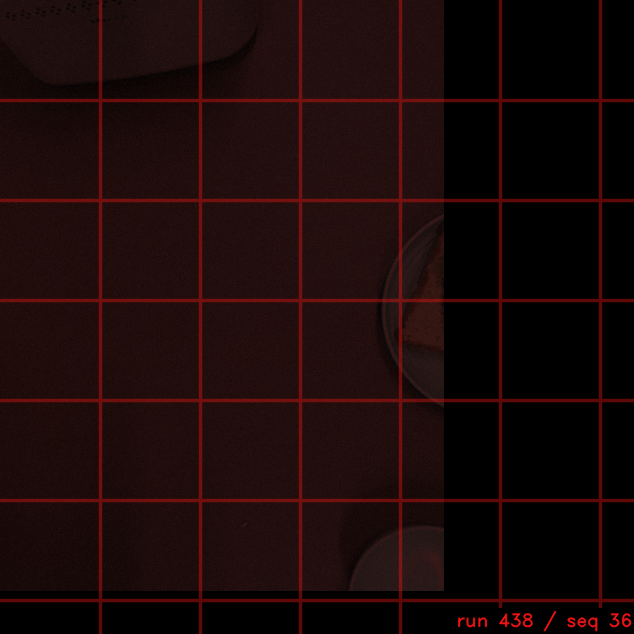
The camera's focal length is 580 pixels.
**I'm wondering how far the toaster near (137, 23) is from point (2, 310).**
Estimated: 31.8 centimetres.

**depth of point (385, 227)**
Estimated at 58.2 centimetres.

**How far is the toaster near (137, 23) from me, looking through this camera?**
It's about 51.2 centimetres away.

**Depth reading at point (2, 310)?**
It's roughly 61.4 centimetres from the lens.

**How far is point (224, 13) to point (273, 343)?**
The distance is about 30.5 centimetres.

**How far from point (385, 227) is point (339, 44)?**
Roughly 19.1 centimetres.

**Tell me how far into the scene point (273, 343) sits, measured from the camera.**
Maybe 58.2 centimetres.

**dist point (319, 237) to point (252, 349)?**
It comes to 12.9 centimetres.

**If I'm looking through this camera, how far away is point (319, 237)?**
58.8 centimetres or so.

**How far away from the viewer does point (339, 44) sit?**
It's roughly 60.5 centimetres from the lens.

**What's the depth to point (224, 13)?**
Looks like 53.0 centimetres.

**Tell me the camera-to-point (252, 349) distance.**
Roughly 58.3 centimetres from the viewpoint.

